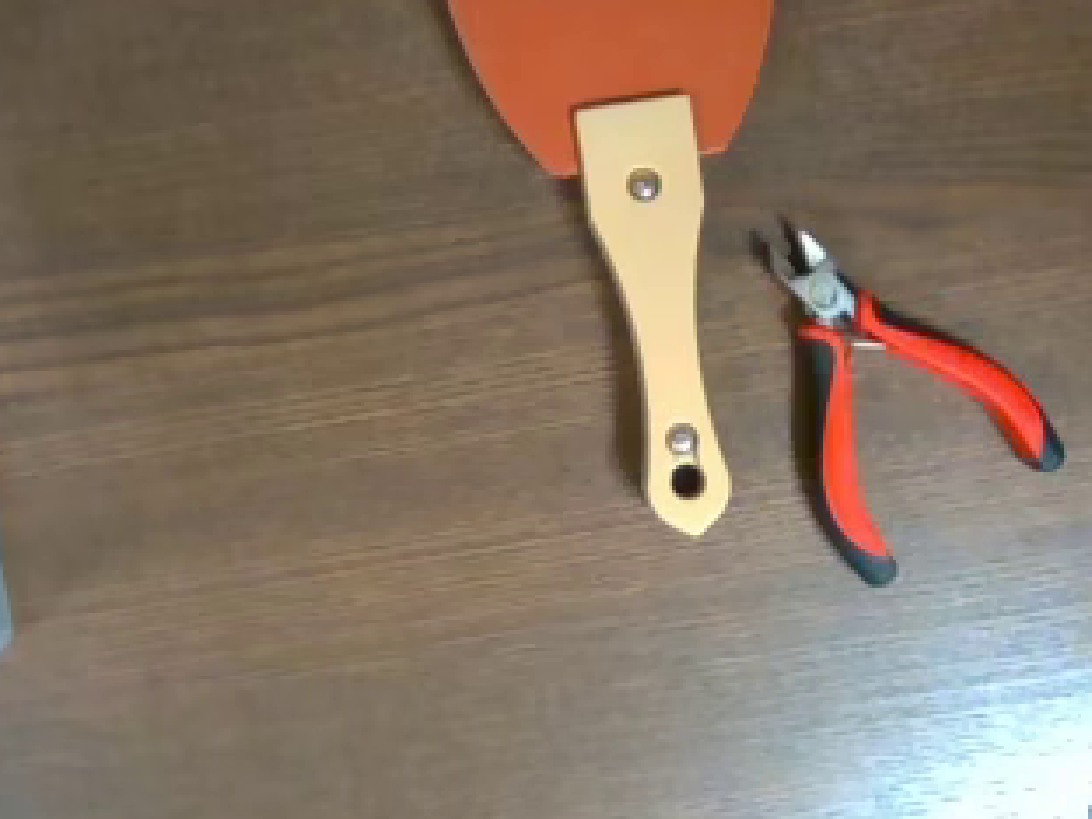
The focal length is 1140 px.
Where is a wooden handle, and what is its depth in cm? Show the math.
Position in the image: (631, 138)
Opposite edges: (633, 102), (681, 534)
Apparent span = √((681 - 633)² + (534 - 102)²) = 435 px
Real span ≈ 12.8 cm
Depth = focal length × real span / apparent span = 1140 × 12.8 / 435 = 33.5 cm
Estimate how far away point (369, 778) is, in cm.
35.6
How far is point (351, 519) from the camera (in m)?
0.353
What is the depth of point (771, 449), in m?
0.355
